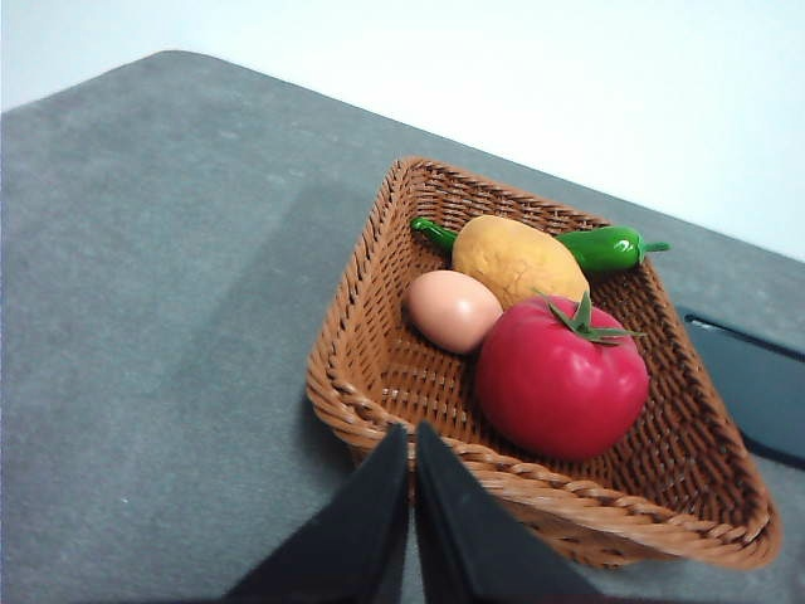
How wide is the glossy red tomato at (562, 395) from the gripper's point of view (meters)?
Around 0.076 meters
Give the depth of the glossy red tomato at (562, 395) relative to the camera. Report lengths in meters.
Around 0.243 meters
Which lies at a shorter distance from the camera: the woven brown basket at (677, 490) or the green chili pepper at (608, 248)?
The woven brown basket
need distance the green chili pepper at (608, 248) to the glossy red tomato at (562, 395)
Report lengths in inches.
Around 7.2 inches
